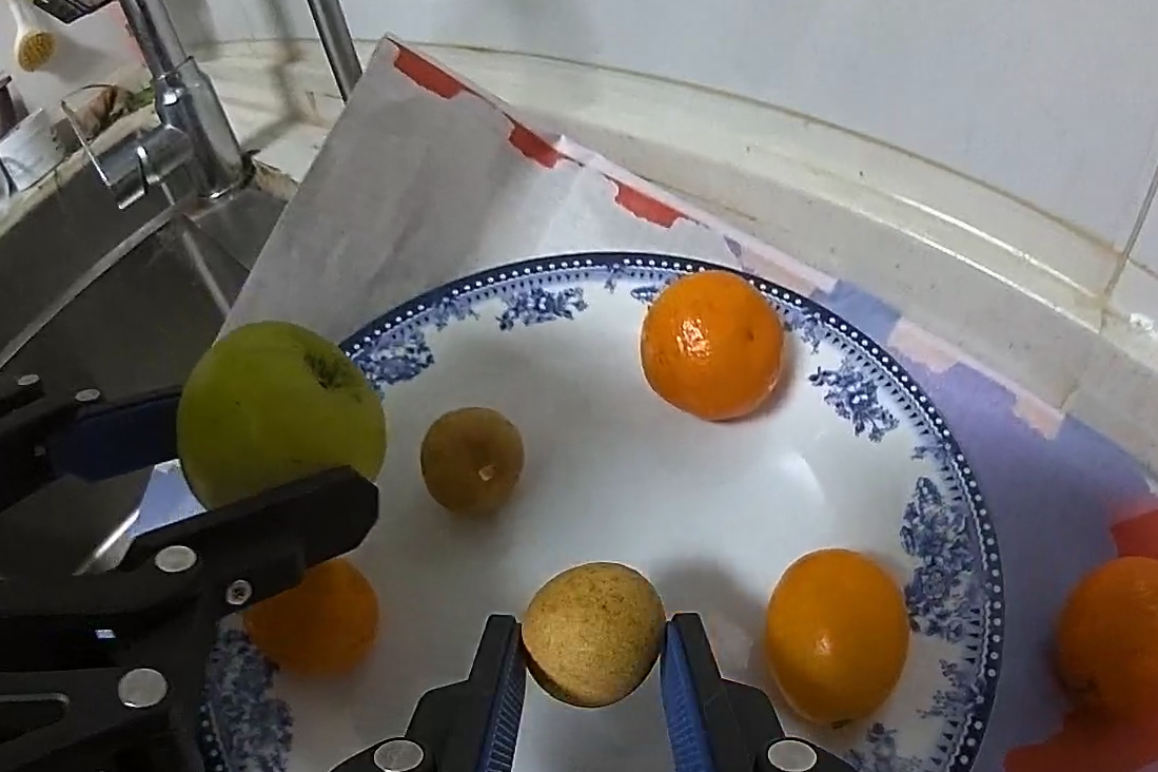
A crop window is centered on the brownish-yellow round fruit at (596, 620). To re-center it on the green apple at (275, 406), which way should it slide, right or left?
left
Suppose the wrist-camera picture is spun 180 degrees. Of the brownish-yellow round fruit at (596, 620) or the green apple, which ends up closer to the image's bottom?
the green apple
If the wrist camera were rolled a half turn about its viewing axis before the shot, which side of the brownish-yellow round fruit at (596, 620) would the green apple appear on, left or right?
right
